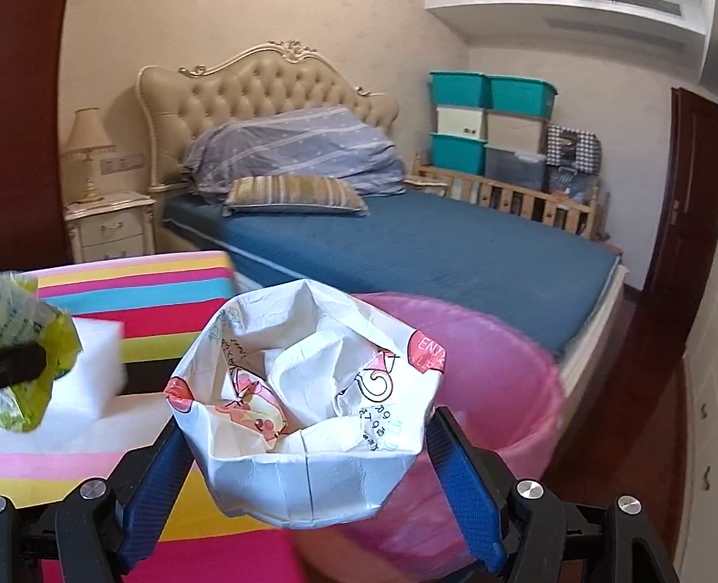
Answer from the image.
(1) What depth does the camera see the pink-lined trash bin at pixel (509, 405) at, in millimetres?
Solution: 315
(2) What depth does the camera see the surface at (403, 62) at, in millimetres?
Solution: 2935
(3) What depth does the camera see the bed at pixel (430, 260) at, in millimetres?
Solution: 1023
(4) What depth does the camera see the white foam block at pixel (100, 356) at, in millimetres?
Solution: 203
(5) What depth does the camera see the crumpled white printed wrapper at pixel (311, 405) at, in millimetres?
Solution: 102
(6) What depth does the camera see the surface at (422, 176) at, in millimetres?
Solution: 3512
